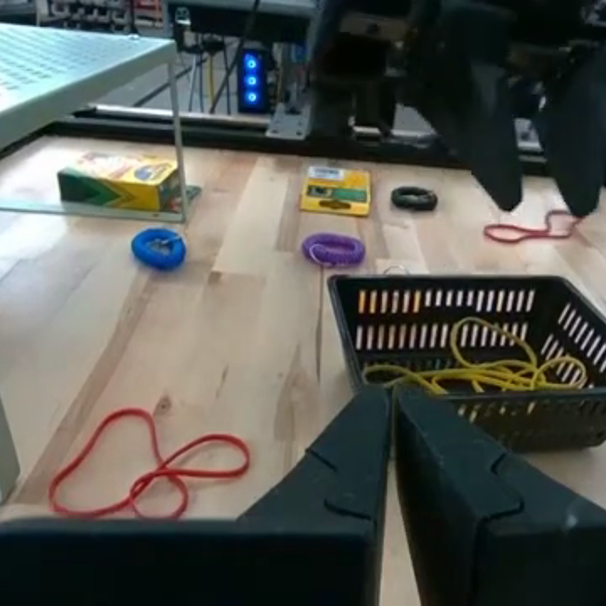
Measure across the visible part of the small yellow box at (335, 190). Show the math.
Actual span ≈ 7.1 cm
Endpoints: (303, 187), (368, 194)
Span in pixels = √((368 - 303)² + (194 - 187)²) = 65 px
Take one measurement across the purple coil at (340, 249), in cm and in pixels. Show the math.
Actual span ≈ 5.5 cm
Endpoints: (302, 249), (364, 249)
Span in pixels = 364 - 302 = 62 px
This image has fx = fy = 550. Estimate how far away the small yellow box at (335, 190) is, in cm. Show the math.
Depth = focal length × actual span / span in pixels = 550 × 7.1 / 65 = 60.1 cm
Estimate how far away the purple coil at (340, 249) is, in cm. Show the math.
Depth = focal length × actual span / span in pixels = 550 × 5.5 / 62 = 48.8 cm
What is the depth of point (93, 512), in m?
0.237
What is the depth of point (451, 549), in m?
0.071
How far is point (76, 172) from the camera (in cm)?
51.7
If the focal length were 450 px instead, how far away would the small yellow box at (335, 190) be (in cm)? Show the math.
Depth = focal length × actual span / span in pixels = 450 × 7.1 / 65 = 49.2 cm
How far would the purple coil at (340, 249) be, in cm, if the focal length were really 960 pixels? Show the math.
Depth = focal length × actual span / span in pixels = 960 × 5.5 / 62 = 85.2 cm
